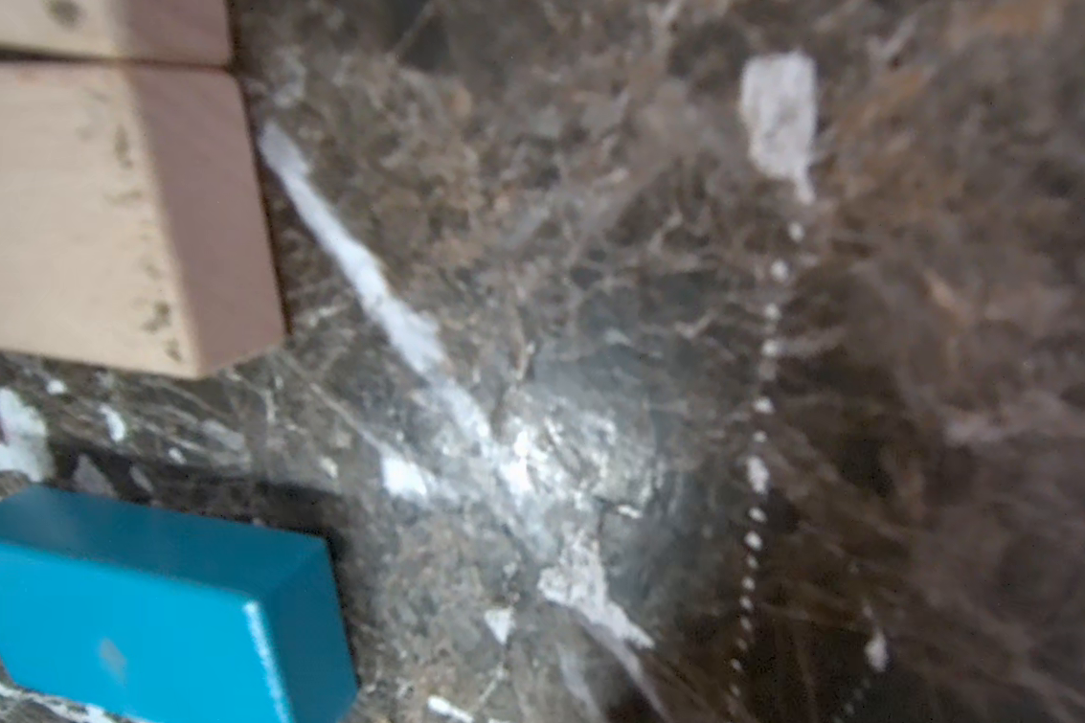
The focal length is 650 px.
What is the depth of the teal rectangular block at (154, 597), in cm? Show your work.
Real size ≈ 3.2 cm
Opposite edges: (131, 716), (171, 512)
Size in the image = √((171 - 131)² + (716 - 512)²) = 208 px
Depth = focal length · real size / size in the image = 650 · 3.2 / 208 = 10.0 cm
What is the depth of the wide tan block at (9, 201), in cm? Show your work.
Real size ≈ 3.2 cm
Opposite edges: (8, 349), (10, 64)
Size in the image = √((10 - 8)² + (349 - 64)²) = 285 px
Depth = focal length · real size / size in the image = 650 · 3.2 / 285 = 7.3 cm
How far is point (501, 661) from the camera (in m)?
0.10
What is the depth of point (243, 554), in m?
0.09
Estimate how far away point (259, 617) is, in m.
0.09
